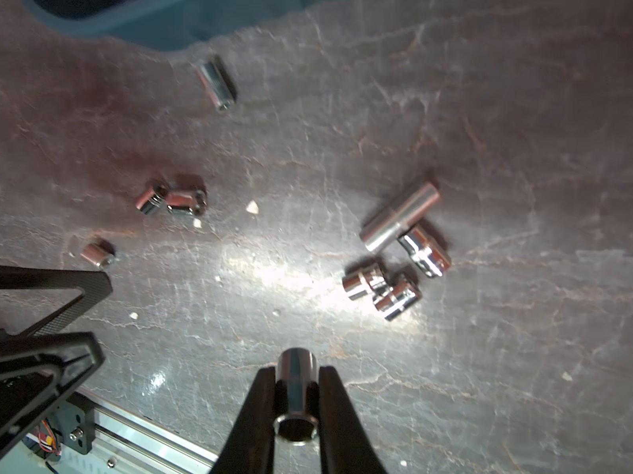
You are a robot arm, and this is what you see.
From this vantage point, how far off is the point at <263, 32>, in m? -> around 0.157 m
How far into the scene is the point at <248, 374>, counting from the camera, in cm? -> around 22.6 cm
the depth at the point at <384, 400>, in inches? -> around 8.1 in
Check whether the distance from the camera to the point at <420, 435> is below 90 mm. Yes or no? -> no
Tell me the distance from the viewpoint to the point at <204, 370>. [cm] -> around 23.5 cm
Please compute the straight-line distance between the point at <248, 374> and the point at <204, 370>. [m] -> around 0.044 m
